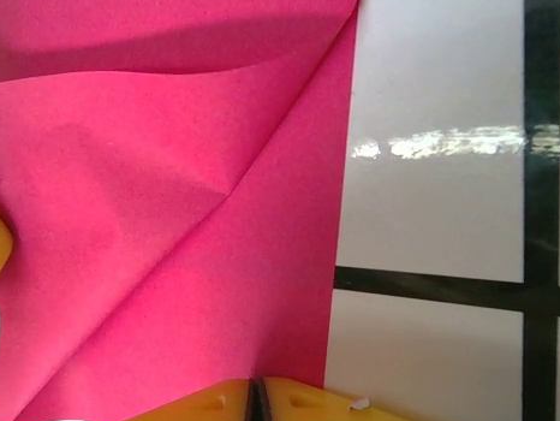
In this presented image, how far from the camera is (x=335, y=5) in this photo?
0.229ft

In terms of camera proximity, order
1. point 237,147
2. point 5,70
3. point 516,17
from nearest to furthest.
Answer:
point 516,17 → point 237,147 → point 5,70

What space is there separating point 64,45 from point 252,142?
58 mm

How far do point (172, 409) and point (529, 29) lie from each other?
0.07m

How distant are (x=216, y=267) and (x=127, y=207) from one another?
2.1cm

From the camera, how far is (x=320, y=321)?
0.266 feet

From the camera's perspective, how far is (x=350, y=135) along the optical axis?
0.07 m

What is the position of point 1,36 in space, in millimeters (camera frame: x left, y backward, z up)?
(72, -120, 45)

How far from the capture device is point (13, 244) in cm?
10.6

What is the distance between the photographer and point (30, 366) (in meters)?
0.11

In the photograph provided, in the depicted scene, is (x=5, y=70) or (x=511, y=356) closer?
(x=511, y=356)

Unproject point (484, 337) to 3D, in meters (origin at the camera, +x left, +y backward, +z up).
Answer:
(-0.028, -0.067, -0.018)

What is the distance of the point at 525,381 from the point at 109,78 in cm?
8.1

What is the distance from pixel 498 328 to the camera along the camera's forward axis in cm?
6.6

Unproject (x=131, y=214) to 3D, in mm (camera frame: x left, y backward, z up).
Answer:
(29, -91, -1)

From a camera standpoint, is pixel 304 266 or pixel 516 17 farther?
pixel 304 266

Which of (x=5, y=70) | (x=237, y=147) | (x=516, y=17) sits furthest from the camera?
(x=5, y=70)

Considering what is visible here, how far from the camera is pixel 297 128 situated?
7.6cm

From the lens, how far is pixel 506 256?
63mm

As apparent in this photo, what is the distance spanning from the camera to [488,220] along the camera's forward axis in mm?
64

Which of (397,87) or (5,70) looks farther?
(5,70)

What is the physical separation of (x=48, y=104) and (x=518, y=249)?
0.276 feet

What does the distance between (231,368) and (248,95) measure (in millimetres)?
53
